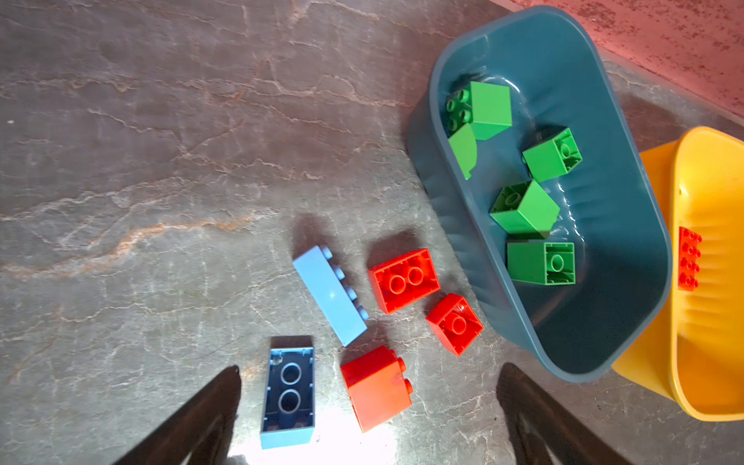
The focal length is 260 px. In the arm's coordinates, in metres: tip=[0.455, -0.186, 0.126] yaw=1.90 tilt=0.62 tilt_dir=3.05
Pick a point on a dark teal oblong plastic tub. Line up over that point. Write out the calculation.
Dark teal oblong plastic tub: pixel (533, 52)
Where the gripper would land: (332, 325)
Gap right in the picture ≈ 0.170 m
Gap up in the picture ≈ 0.204 m
Picture right, in the arm's axes = (cos(yaw), sin(yaw)) = (cos(1.90), sin(1.90)) = (-0.323, 0.946)
Picture up, in the arm's axes = (-sin(yaw), cos(yaw)) = (-0.946, -0.323)
Move = gap right * picture right + gap up * picture up = 0.170 * (-0.323, 0.946) + 0.204 * (-0.946, -0.323) = (-0.248, 0.095) m
Target = tip + move = (0.455, -0.186) + (-0.248, 0.095) = (0.207, -0.091) m
Length of the move = sqrt((-0.248)^2 + 0.095^2) = 0.266 m
Lined up before moving (within 0.02 m)? 0.266 >= 0.02, so no
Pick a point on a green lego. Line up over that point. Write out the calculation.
Green lego: pixel (554, 157)
Where the gripper would land: (332, 325)
Gap right in the picture ≈ 0.196 m
Gap up in the picture ≈ 0.122 m
Picture right, in the arm's axes = (cos(yaw), sin(yaw)) = (cos(1.90), sin(1.90)) = (-0.323, 0.946)
Picture up, in the arm's axes = (-sin(yaw), cos(yaw)) = (-0.946, -0.323)
Move = gap right * picture right + gap up * picture up = 0.196 * (-0.323, 0.946) + 0.122 * (-0.946, -0.323) = (-0.179, 0.146) m
Target = tip + move = (0.455, -0.186) + (-0.179, 0.146) = (0.276, -0.040) m
Length of the move = sqrt((-0.179)^2 + 0.146^2) = 0.231 m
Lined up before moving (within 0.02 m)? 0.231 >= 0.02, so no
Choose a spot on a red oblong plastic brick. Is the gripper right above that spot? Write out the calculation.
Red oblong plastic brick: pixel (404, 279)
Where the gripper would land: (332, 325)
Gap right in the picture ≈ 0.056 m
Gap up in the picture ≈ 0.025 m
Picture right, in the arm's axes = (cos(yaw), sin(yaw)) = (cos(1.90), sin(1.90)) = (-0.323, 0.946)
Picture up, in the arm's axes = (-sin(yaw), cos(yaw)) = (-0.946, -0.323)
Move = gap right * picture right + gap up * picture up = 0.056 * (-0.323, 0.946) + 0.025 * (-0.946, -0.323) = (-0.042, 0.045) m
Target = tip + move = (0.455, -0.186) + (-0.042, 0.045) = (0.413, -0.141) m
Length of the move = sqrt((-0.042)^2 + 0.045^2) = 0.062 m
Lined up (within 0.02 m)? 0.062 >= 0.02, so no
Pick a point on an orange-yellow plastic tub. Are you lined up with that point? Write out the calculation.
Orange-yellow plastic tub: pixel (662, 369)
Where the gripper would land: (332, 325)
Gap right in the picture ≈ 0.276 m
Gap up in the picture ≈ -0.049 m
Picture right, in the arm's axes = (cos(yaw), sin(yaw)) = (cos(1.90), sin(1.90)) = (-0.323, 0.946)
Picture up, in the arm's axes = (-sin(yaw), cos(yaw)) = (-0.946, -0.323)
Move = gap right * picture right + gap up * picture up = 0.276 * (-0.323, 0.946) + (-0.049) * (-0.946, -0.323) = (-0.043, 0.277) m
Target = tip + move = (0.455, -0.186) + (-0.043, 0.277) = (0.412, 0.091) m
Length of the move = sqrt((-0.043)^2 + 0.277^2) = 0.280 m
Lined up (within 0.02 m)? 0.280 >= 0.02, so no
